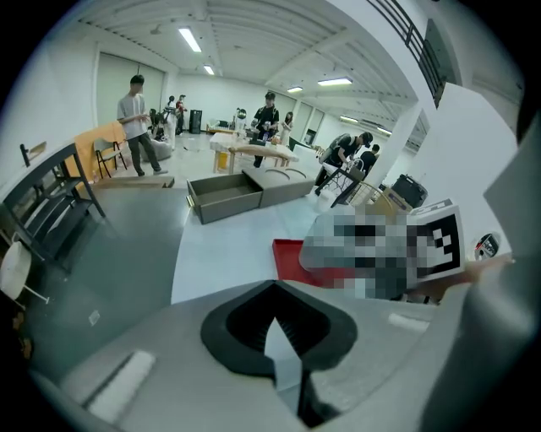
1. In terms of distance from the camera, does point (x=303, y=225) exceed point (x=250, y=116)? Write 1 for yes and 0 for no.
0
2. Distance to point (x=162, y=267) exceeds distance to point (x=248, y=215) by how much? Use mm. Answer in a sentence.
The camera's distance to point (x=162, y=267) is greater than its distance to point (x=248, y=215) by 367 millimeters.
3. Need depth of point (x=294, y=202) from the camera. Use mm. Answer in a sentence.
Seen from the camera, point (x=294, y=202) lies at a depth of 424 millimeters.
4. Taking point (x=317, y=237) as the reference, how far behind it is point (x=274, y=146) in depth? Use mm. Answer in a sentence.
Point (x=274, y=146) is farther from the camera than point (x=317, y=237) by 1604 millimeters.
